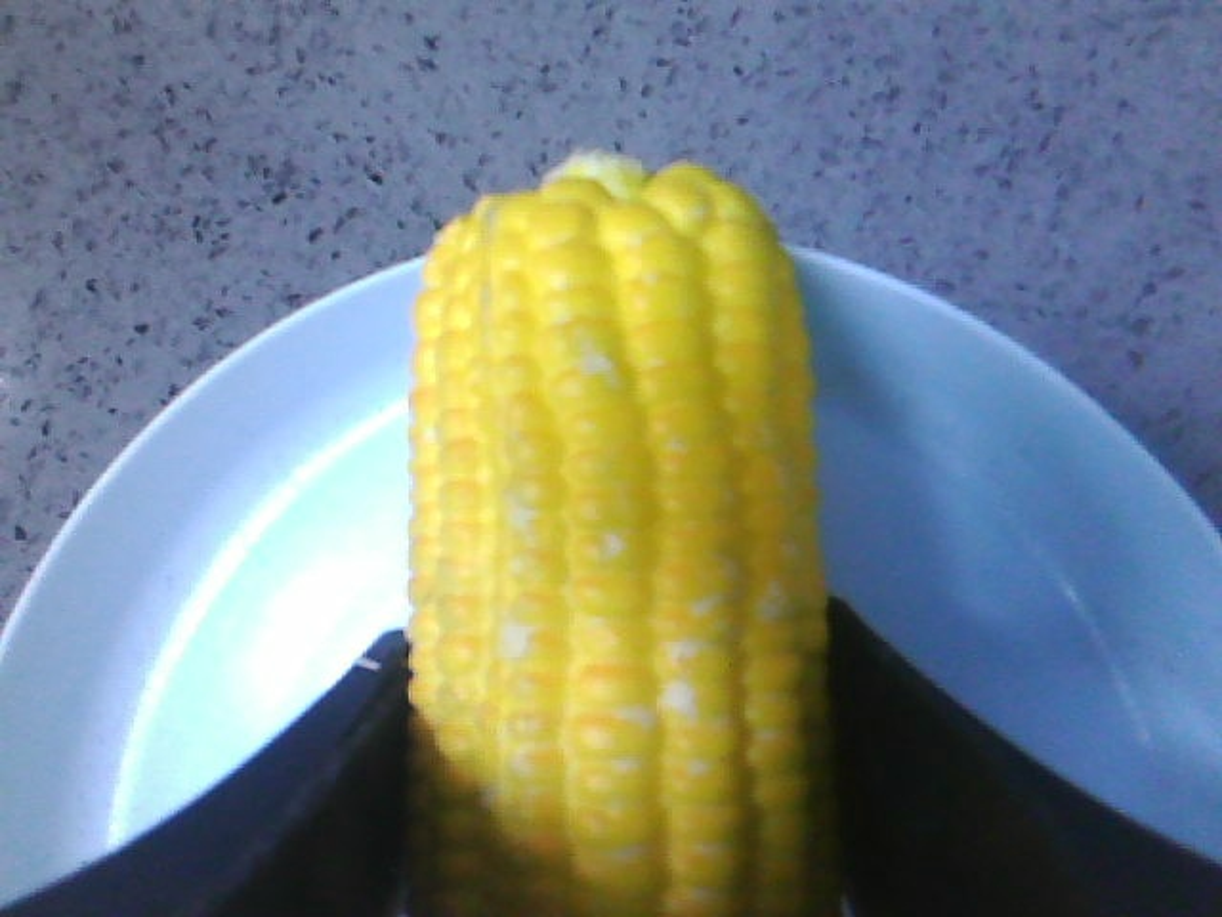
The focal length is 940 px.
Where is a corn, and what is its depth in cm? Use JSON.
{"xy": [617, 625], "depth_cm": 9.1}
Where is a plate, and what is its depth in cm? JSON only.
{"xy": [1007, 535], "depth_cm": 13.7}
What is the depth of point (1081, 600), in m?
0.13
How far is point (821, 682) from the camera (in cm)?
9.9
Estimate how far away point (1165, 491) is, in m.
0.12
